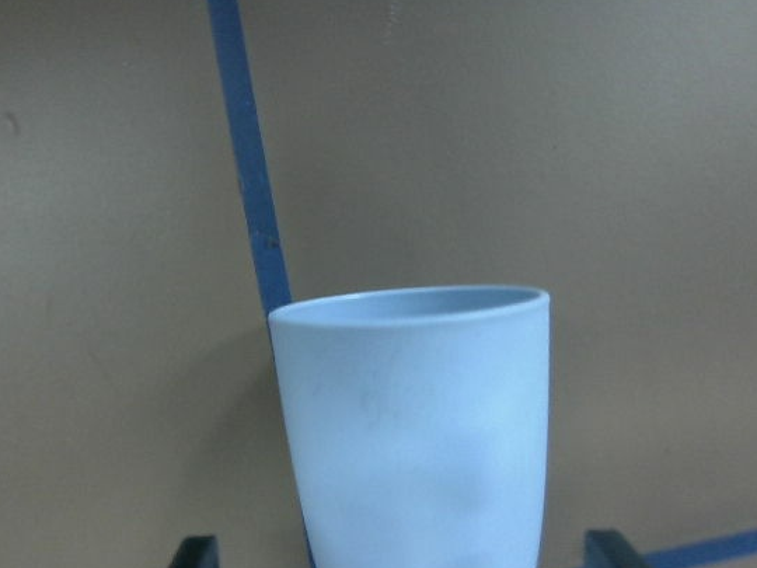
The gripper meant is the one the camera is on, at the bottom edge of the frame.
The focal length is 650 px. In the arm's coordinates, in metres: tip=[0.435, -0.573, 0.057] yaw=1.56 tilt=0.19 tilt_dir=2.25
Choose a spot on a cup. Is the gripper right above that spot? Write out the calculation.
Cup: at (417, 387)
Where the gripper would land: (397, 553)
Error right in the picture ≈ 0.003 m
Error up in the picture ≈ 0.041 m
Picture right, in the arm's axes = (cos(yaw), sin(yaw)) = (cos(1.56), sin(1.56)) = (0.011, 1.000)
Picture up, in the arm's axes = (-sin(yaw), cos(yaw)) = (-1.000, 0.011)
Move = error right × picture right + error up × picture up = 0.003 × (0.011, 1.000) + 0.041 × (-1.000, 0.011) = (-0.041, 0.003) m
New position = tip + move = (0.435, -0.573) + (-0.041, 0.003) = (0.394, -0.570) m
Length of the move = √((-0.041)² + 0.003²) = 0.041 m
Lined up (within 0.02 m)? 0.041 ≥ 0.02, so no
